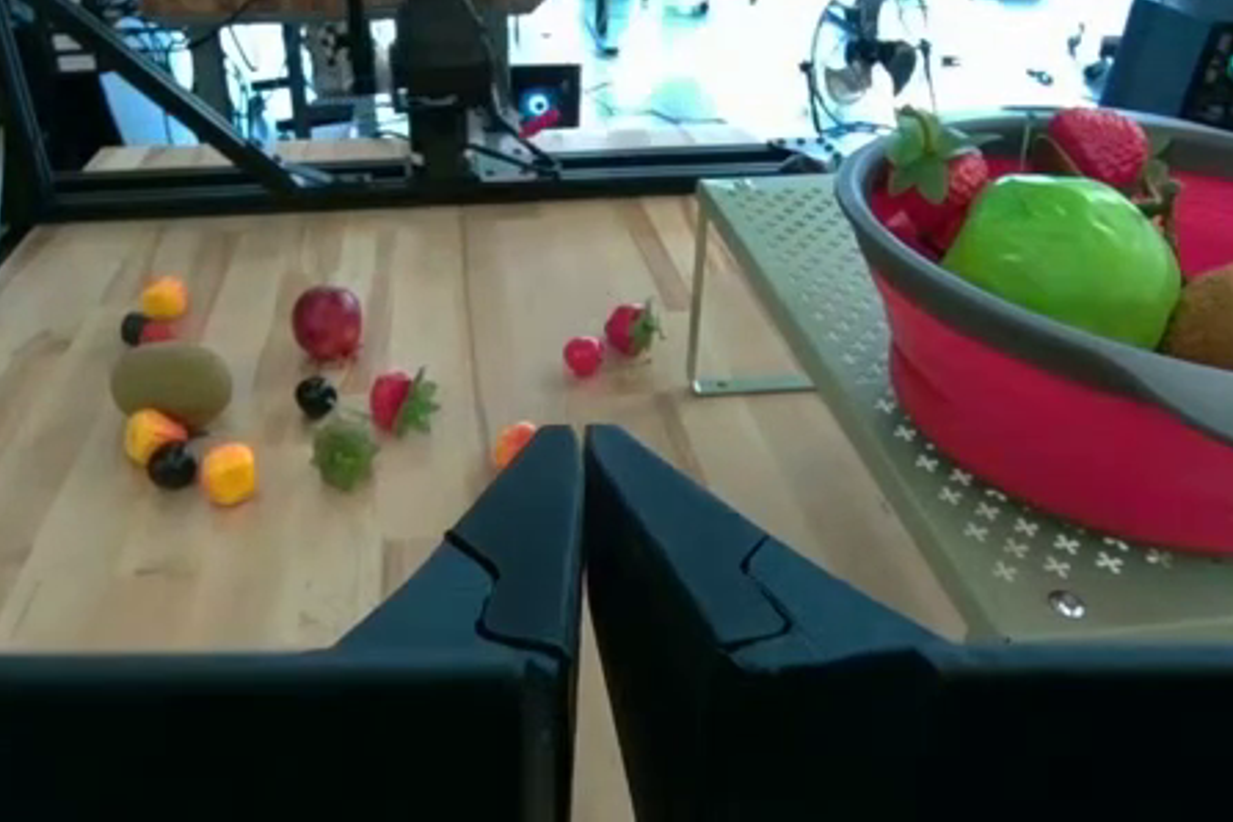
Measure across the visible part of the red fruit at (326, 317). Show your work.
Physical size ~ 4.7 cm
Edge pixels: (326, 288), (326, 359)
Size in pixels = 359 - 288 = 71 px
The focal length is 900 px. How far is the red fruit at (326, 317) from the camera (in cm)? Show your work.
Distance from the camera = focal length * physical size / size in pixels = 900 * 4.7 / 71 = 59.6 cm
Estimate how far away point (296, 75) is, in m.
2.65
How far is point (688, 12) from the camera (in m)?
3.85
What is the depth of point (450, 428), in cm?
53.2
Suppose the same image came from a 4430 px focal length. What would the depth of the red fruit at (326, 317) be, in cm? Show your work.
Distance from the camera = focal length * physical size / size in pixels = 4430 * 4.7 / 71 = 293.3 cm
